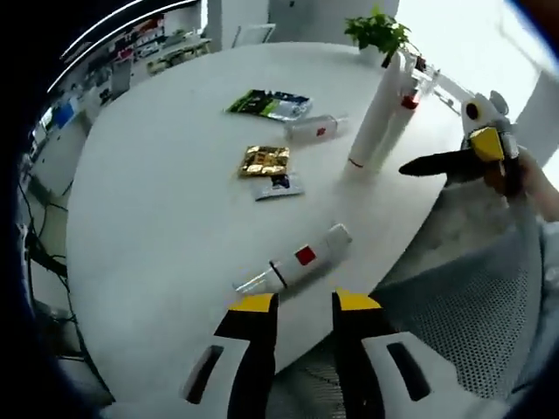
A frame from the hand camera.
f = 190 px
Taking the surface at (369, 236) as the closer one, how much farther is the surface at (262, 122)? Roughly 8.4 cm
How far away from the viewer does the surface at (392, 134) sit? Roughly 20.0 cm
Do you think the surface at (164, 154) or the surface at (249, 268) is closer to the camera? The surface at (249, 268)
What depth would a depth sensor at the camera report for the surface at (287, 326)? Roughly 15.6 cm
Please report the distance between the lens and the surface at (420, 154). Roughly 31.2 cm
Distance, the surface at (287, 326) to the surface at (369, 236)? Roughly 13.7 cm
